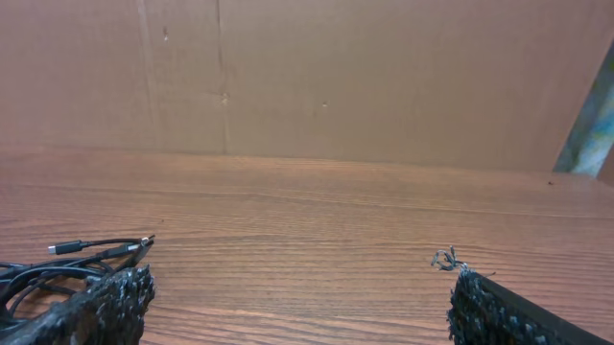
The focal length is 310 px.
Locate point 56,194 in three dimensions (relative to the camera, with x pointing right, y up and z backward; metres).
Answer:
(-0.387, -0.036, -0.481)

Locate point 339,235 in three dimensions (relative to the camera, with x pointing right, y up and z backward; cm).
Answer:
(4.6, -8.5, -41.4)

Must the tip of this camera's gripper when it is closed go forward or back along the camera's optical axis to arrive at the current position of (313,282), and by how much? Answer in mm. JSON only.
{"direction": "forward", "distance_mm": 243}

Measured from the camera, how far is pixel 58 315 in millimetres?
62

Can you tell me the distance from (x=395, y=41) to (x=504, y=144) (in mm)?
301

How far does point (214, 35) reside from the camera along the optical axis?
551 mm

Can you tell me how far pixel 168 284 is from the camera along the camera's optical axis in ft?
1.072

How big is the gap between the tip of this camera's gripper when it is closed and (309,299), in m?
0.241

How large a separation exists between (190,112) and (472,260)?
0.538 metres

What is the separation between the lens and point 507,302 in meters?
0.073

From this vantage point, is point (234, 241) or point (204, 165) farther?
point (204, 165)

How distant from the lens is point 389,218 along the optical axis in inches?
17.87

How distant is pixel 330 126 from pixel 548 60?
0.401 metres

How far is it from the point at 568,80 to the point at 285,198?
1.812 ft

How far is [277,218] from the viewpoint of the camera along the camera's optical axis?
446 millimetres

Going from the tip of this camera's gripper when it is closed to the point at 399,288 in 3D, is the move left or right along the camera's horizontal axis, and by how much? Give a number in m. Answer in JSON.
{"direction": "right", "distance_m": 0.102}

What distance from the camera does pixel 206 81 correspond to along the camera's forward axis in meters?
0.586

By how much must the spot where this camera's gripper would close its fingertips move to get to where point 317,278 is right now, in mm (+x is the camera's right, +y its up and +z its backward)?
(14, -83, -248)

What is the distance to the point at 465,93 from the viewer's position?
0.575 meters

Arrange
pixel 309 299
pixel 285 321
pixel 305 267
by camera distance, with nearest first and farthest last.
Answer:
pixel 285 321 → pixel 309 299 → pixel 305 267

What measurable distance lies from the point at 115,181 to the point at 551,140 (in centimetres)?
81.2

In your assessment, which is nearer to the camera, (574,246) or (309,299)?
(309,299)

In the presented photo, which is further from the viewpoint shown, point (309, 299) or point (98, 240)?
point (98, 240)

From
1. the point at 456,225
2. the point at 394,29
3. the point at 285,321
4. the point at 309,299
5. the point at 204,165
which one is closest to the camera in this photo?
the point at 285,321

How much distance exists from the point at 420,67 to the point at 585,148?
1.236 feet

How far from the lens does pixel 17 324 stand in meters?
0.261

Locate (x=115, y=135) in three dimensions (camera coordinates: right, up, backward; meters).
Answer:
(-0.389, 0.073, -0.638)
